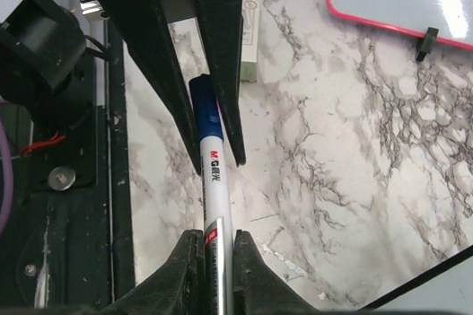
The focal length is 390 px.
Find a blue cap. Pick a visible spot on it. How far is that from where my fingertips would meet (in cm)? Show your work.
Where the fingertips would meet: pixel (223, 237), depth ~ 14.9 cm
Blue cap: pixel (202, 84), depth ~ 16.6 cm
Ahead = object depth - fingertip depth = 16.6 - 14.9 = 1.7 cm
Right of the fingertips ~ -1.0 cm
Down from the fingertips ~ -6.3 cm
Distance = sqrt(ahead**2 + right**2 + down**2) = sqrt(1.7**2 + (-1.0)**2 + (-6.3)**2) = 6.6 cm
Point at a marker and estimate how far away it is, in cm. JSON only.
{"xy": [214, 185], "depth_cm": 14.8}
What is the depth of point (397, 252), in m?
0.390
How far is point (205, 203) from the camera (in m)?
0.145
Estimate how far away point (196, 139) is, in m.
0.170
